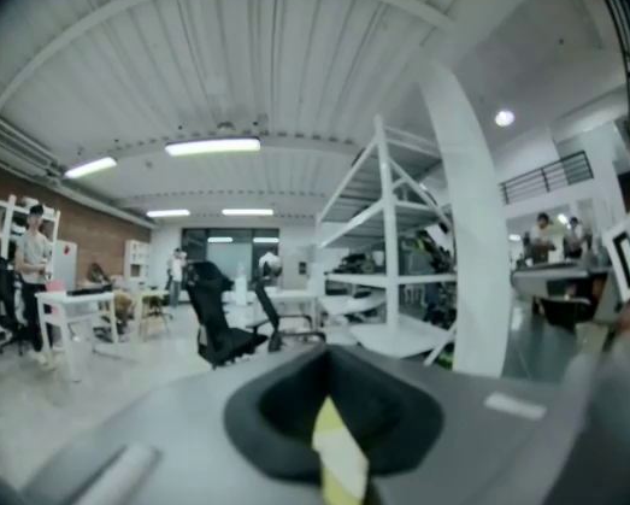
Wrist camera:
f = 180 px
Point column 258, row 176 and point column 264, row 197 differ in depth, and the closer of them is point column 258, row 176.
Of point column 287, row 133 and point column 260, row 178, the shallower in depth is point column 287, row 133.
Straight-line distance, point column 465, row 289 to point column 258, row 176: 3.65 meters.
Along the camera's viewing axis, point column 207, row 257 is 4.40 meters out.
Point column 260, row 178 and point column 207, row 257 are 2.53 meters apart.
